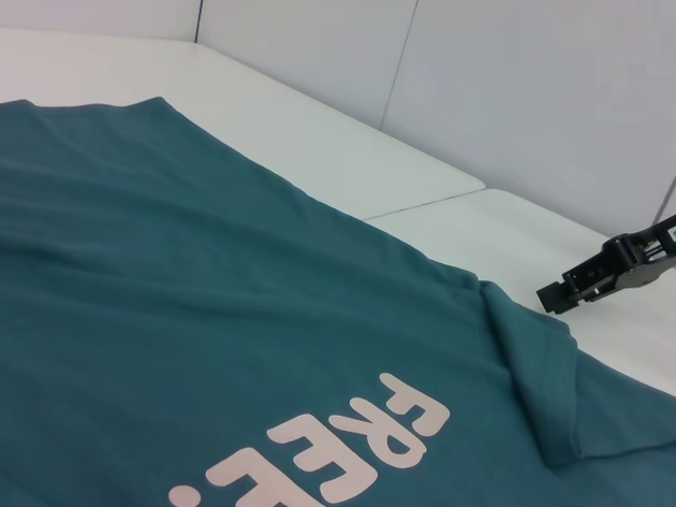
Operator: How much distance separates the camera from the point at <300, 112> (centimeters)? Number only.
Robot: 89.5
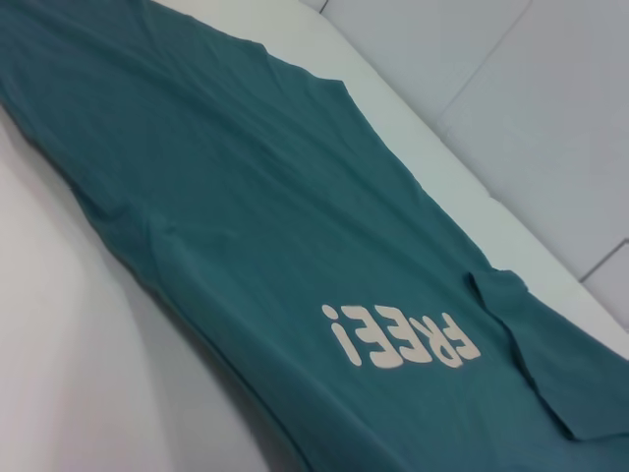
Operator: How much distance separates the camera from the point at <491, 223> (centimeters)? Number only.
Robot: 85.4
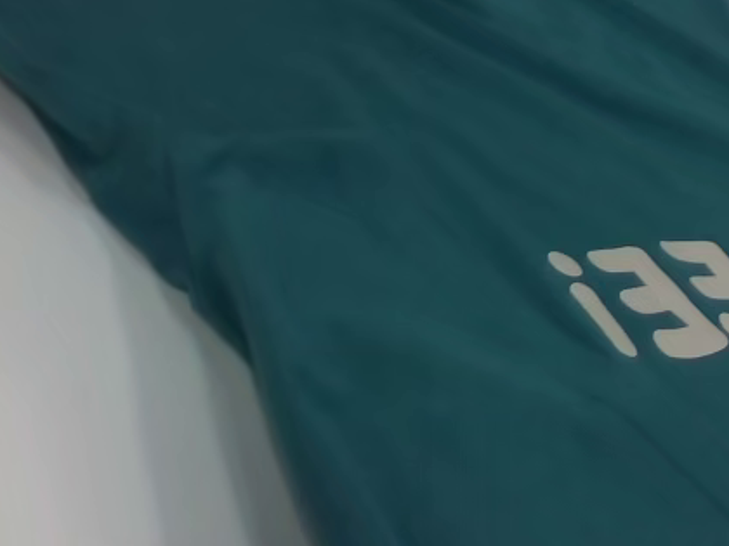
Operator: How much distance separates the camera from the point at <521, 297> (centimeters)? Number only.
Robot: 33.7
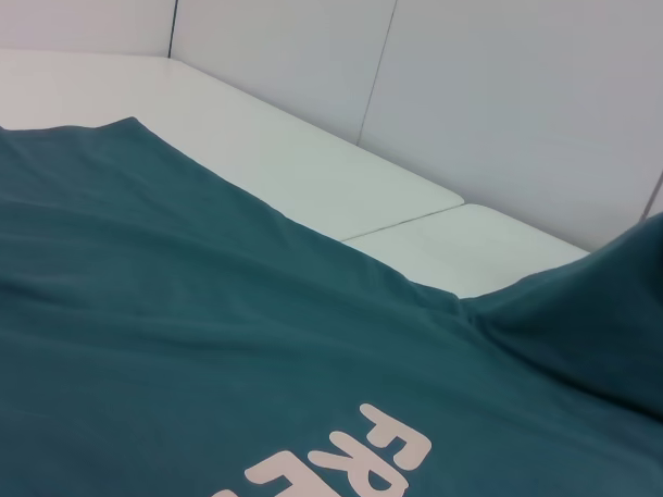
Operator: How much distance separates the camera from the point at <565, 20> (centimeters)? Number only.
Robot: 75.2
